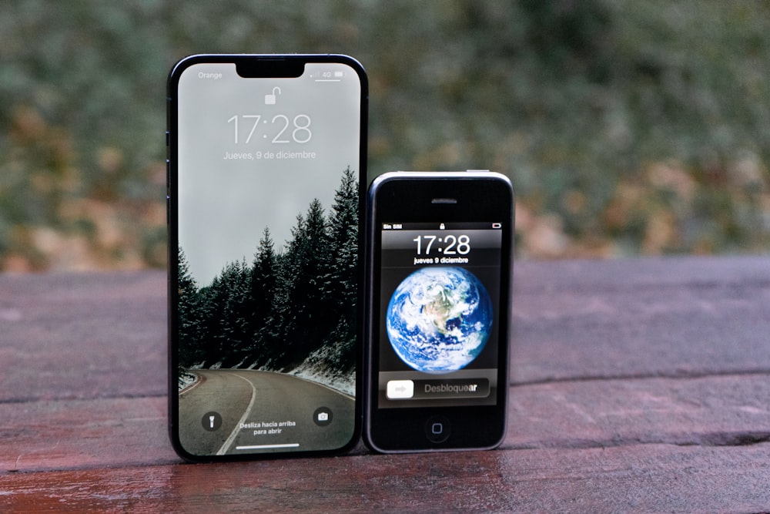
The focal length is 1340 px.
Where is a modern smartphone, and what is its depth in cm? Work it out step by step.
Position in the image: (266, 255)
Endpoints: (259, 455), (269, 58)
Apparent size = √((269 − 259)² + (455 − 58)²) = 397 px
Physical size ≈ 15.8 cm
Distance from the camera = focal length × physical size ÷ apparent size = 1340 × 15.8 ÷ 397 = 53.3 cm
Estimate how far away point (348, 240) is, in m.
0.54
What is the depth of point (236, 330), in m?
0.53
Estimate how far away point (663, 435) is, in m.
0.56
